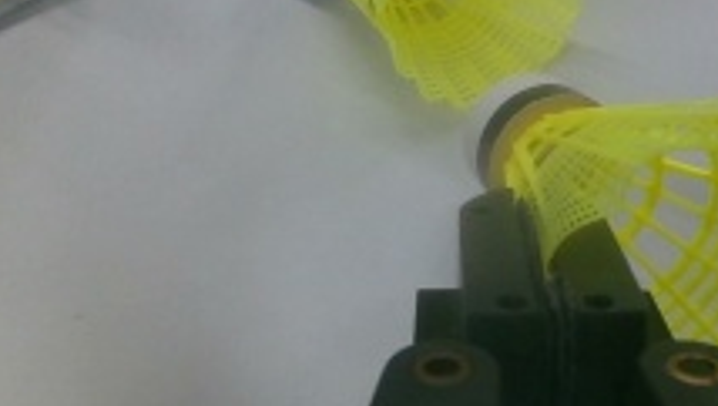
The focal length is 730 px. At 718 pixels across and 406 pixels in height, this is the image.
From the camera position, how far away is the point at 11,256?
214mm

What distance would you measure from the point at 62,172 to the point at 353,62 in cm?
9.4

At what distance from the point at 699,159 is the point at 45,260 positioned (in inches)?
6.72

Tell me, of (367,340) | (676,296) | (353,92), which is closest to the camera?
(676,296)

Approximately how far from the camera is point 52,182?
0.760 feet

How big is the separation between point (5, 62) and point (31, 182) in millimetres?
74

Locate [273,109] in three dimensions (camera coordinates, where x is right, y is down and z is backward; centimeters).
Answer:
(-2.5, -2.9, -22.7)

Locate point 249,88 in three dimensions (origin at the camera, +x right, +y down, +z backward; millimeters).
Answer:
(-33, -36, -237)

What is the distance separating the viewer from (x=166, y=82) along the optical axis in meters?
0.251

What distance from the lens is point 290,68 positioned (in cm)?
23.9

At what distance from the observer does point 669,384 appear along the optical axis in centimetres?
6.5

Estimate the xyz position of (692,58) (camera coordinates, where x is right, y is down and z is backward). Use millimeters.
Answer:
(94, -41, -194)

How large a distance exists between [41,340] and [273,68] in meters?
0.105

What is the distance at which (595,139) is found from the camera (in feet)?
0.386

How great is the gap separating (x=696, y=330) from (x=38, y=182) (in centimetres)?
19.1

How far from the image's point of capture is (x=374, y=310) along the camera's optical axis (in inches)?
6.66

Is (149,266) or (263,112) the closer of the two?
(149,266)

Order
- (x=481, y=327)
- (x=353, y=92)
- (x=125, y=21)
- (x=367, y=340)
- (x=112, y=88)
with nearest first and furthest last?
(x=481, y=327) < (x=367, y=340) < (x=353, y=92) < (x=112, y=88) < (x=125, y=21)

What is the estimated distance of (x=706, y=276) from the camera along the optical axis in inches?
5.31

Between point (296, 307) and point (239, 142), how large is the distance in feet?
0.213

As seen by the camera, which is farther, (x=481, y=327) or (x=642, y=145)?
(x=642, y=145)

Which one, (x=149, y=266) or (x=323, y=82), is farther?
(x=323, y=82)

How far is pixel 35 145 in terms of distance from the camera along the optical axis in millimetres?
246
